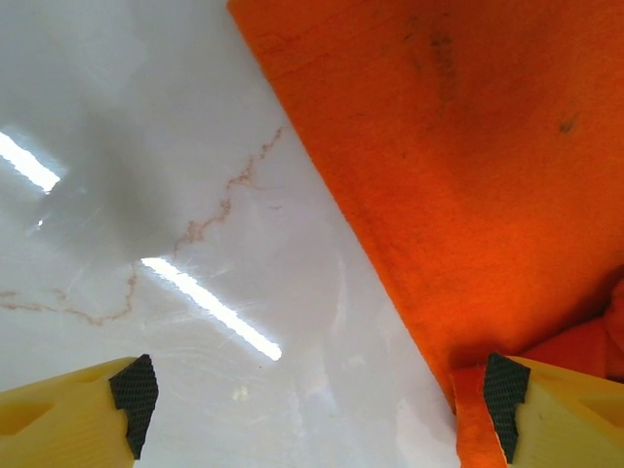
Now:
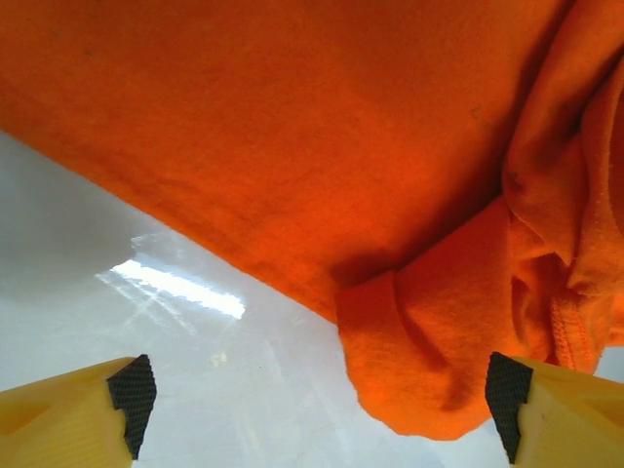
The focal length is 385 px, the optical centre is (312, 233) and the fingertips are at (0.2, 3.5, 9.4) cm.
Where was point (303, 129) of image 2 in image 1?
[500, 235]
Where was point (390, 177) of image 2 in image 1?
[539, 285]
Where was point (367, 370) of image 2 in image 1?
[475, 443]
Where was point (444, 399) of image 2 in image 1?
out of view
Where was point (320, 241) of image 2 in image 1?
[466, 319]
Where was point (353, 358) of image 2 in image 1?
[465, 427]
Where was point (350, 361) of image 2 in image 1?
[462, 430]
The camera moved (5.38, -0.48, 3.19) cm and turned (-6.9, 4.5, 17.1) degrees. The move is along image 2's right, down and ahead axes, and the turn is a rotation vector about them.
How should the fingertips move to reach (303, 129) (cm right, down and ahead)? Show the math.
Same point in image 1: (500, 235)
Lens distortion: small
Without the rotation = (500, 235) rotated by (6.9, -4.5, -17.1) degrees = (452, 140)
Disparity in x = 452 - 303 = 149 px
Pixels from centre = 452 - 312 = 140 px
Depth = (focal length * move right - pixels from centre * move ahead) / disparity = (385 * 5.38 - 140 * 3.19) / 149 = (2071.3 - 446.6) / 149 = 1624.7 / 149 = 10.9 cm
Right of the camera = (x - centre x) * depth / focal length = (303 - 312) * 10.9 / 385 = -0.3 cm
Down from the camera = (y - centre y) * depth / focal length = (129 - 233) * 10.9 / 385 = -2.9 cm
Offset = (right, down, depth) - fingertips = (-0.3, -2.9, 10.9) - (0.2, 3.5, 9.4) = (-0.5, -6.4, 1.5) cm
Is that point where the fingertips would close? no
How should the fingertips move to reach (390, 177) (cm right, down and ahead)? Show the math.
Same point in image 1: (539, 285)
Lens distortion: small
Without the rotation = (539, 285) rotated by (6.9, -4.5, -17.1) degrees = (499, 176)
Disparity in x = 499 - 390 = 109 px
Pixels from centre = 499 - 312 = 187 px
Depth = (focal length * move right - pixels from centre * move ahead) / disparity = (385 * 5.38 - 187 * 3.19) / 109 = (2071.3 - 596.53) / 109 = 1474.77 / 109 = 13.5 cm
Right of the camera = (x - centre x) * depth / focal length = (390 - 312) * 13.5 / 385 = 2.7 cm
Down from the camera = (y - centre y) * depth / focal length = (177 - 233) * 13.5 / 385 = -2.0 cm
Offset = (right, down, depth) - fingertips = (2.7, -2.0, 13.5) - (0.2, 3.5, 9.4) = (2.5, -5.5, 4.1) cm
Is that point where the fingertips would close? no
